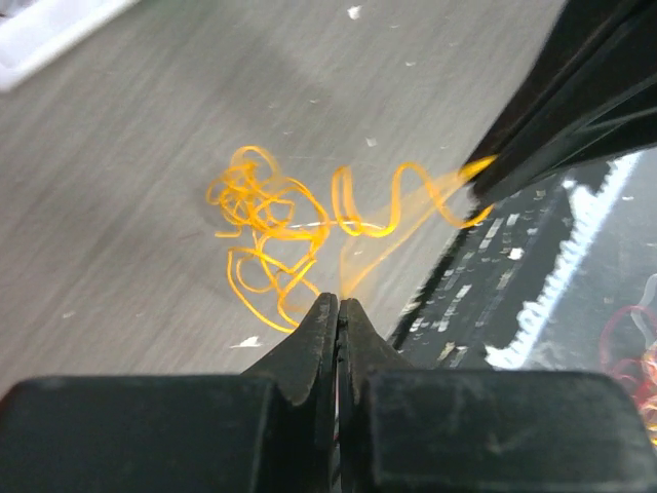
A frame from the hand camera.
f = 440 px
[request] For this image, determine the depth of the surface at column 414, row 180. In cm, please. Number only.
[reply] 38.9
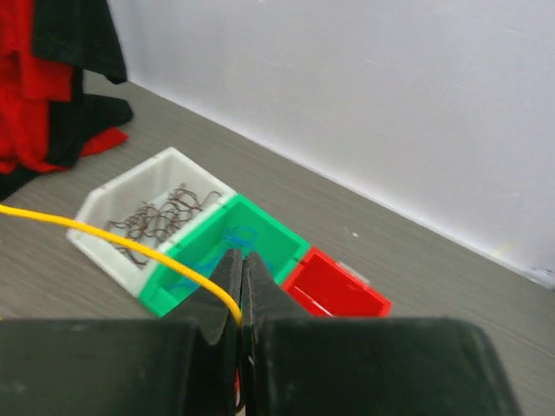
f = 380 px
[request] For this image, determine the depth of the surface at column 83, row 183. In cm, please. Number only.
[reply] 53.1
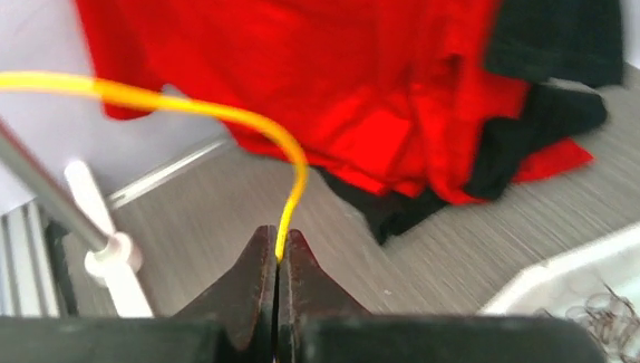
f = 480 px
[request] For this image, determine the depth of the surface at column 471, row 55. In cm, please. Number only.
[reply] 35.7
